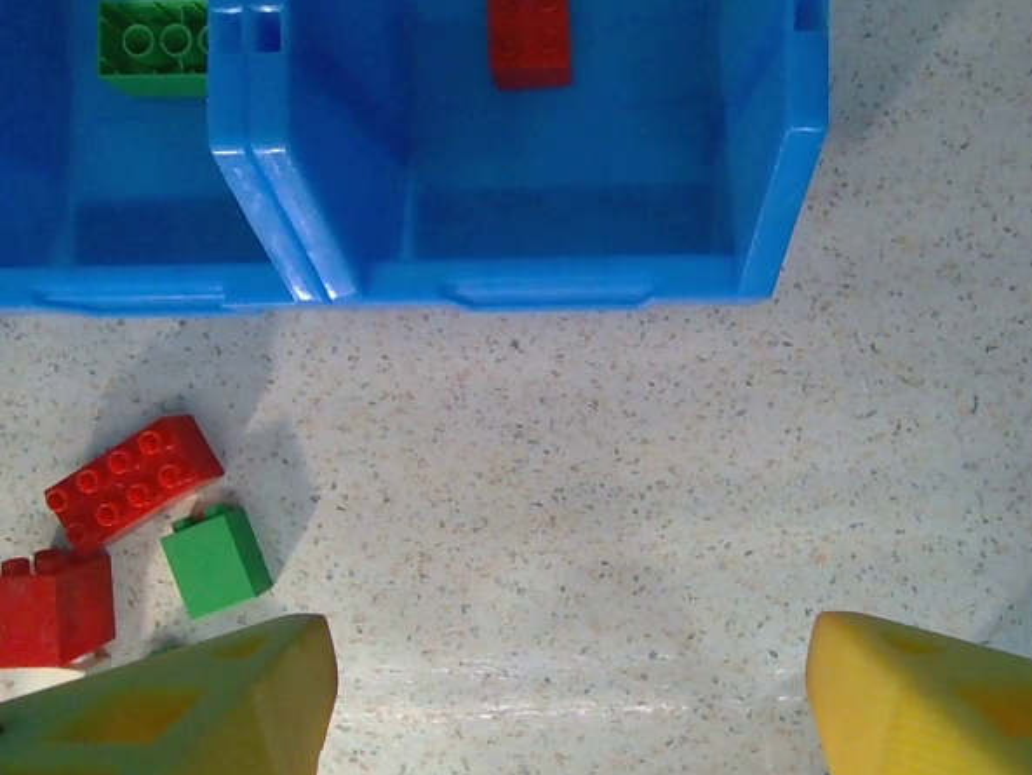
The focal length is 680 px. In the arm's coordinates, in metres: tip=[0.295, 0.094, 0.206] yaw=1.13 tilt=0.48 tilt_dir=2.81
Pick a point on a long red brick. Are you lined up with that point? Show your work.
Long red brick: pixel (133, 479)
Going straight down, the gripper lands at: (594, 484)
Error right in the picture: about -0.193 m
Error up in the picture: about 0.005 m
Picture right, in the arm's axes = (cos(yaw), sin(yaw)) = (cos(1.13), sin(1.13)) = (0.427, 0.904)
Picture up, in the arm's axes = (-sin(yaw), cos(yaw)) = (-0.904, 0.427)
Move = error right * picture right + error up * picture up = -0.193 * (0.427, 0.904) + 0.005 * (-0.904, 0.427) = (-0.087, -0.172) m
Target = tip + move = (0.295, 0.094) + (-0.087, -0.172) = (0.208, -0.078) m
Length of the move = sqrt((-0.087)^2 + (-0.172)^2) = 0.193 m
Lined up (within 0.02 m)? 0.193 >= 0.02, so no
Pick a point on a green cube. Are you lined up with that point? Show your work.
Green cube: pixel (218, 561)
Going straight down, the gripper lands at: (594, 484)
Error right in the picture: about -0.158 m
Error up in the picture: about -0.030 m
Picture right, in the arm's axes = (cos(yaw), sin(yaw)) = (cos(1.13), sin(1.13)) = (0.427, 0.904)
Picture up, in the arm's axes = (-sin(yaw), cos(yaw)) = (-0.904, 0.427)
Move = error right * picture right + error up * picture up = -0.158 * (0.427, 0.904) + (-0.030) * (-0.904, 0.427) = (-0.040, -0.156) m
Target = tip + move = (0.295, 0.094) + (-0.040, -0.156) = (0.255, -0.062) m
Length of the move = sqrt((-0.040)^2 + (-0.156)^2) = 0.161 m
Lined up (within 0.02 m)? 0.161 >= 0.02, so no
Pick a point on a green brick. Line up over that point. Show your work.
Green brick: pixel (154, 42)
Going straight down, the gripper lands at: (594, 484)
Error right in the picture: about -0.175 m
Error up in the picture: about 0.183 m
Picture right, in the arm's axes = (cos(yaw), sin(yaw)) = (cos(1.13), sin(1.13)) = (0.427, 0.904)
Picture up, in the arm's axes = (-sin(yaw), cos(yaw)) = (-0.904, 0.427)
Move = error right * picture right + error up * picture up = -0.175 * (0.427, 0.904) + 0.183 * (-0.904, 0.427) = (-0.240, -0.080) m
Target = tip + move = (0.295, 0.094) + (-0.240, -0.080) = (0.055, 0.014) m
Length of the move = sqrt((-0.240)^2 + (-0.080)^2) = 0.253 m
Lined up to begin with (within 0.02 m)? 0.253 >= 0.02, so no
